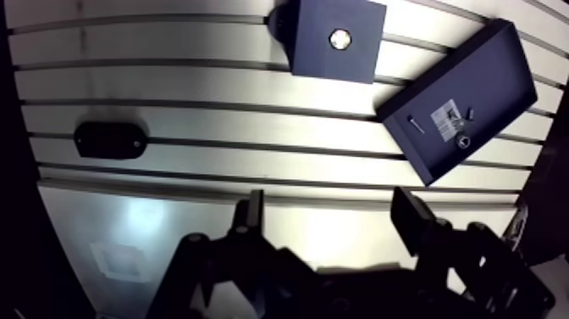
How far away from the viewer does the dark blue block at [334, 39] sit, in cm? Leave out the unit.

25.7

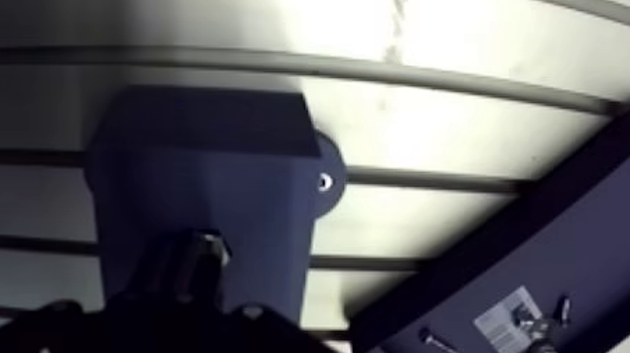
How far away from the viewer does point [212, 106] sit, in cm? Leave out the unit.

20.1

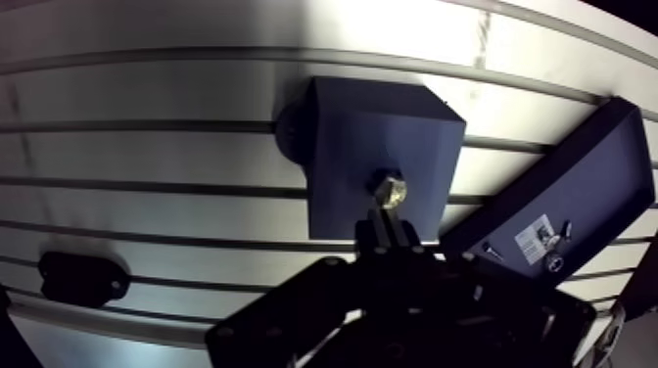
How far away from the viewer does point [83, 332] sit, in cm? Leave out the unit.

33.6

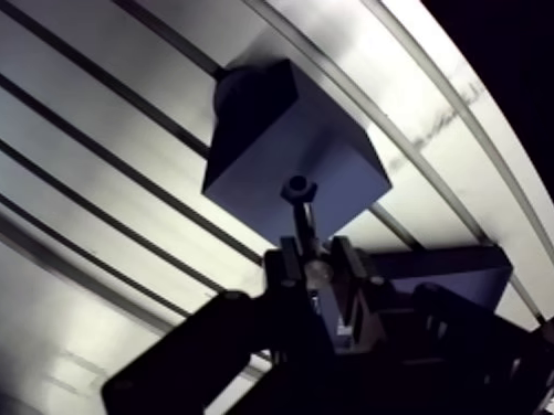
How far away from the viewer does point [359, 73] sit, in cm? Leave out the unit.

26.0

